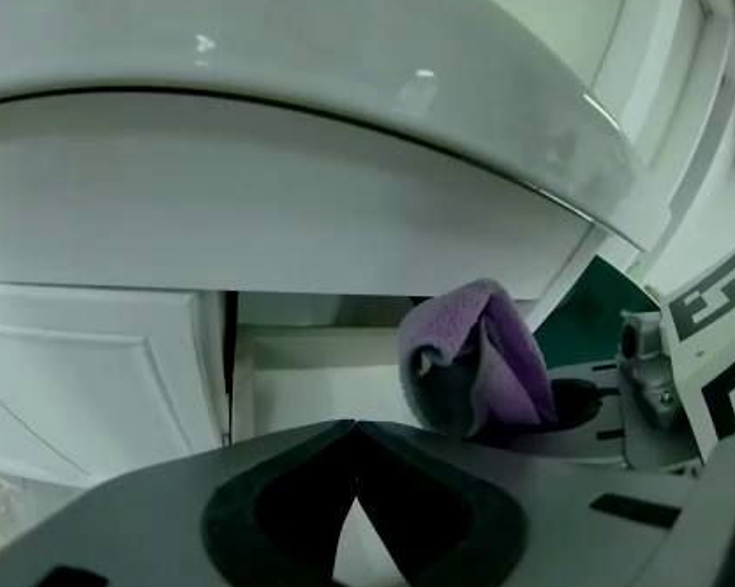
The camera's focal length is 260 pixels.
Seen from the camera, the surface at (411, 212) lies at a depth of 0.13 m.
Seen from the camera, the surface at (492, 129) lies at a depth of 0.07 m.
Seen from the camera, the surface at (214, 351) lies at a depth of 0.17 m.
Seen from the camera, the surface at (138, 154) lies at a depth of 0.07 m.
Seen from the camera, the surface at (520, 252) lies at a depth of 0.18 m.
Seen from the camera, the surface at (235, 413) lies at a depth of 0.16 m.
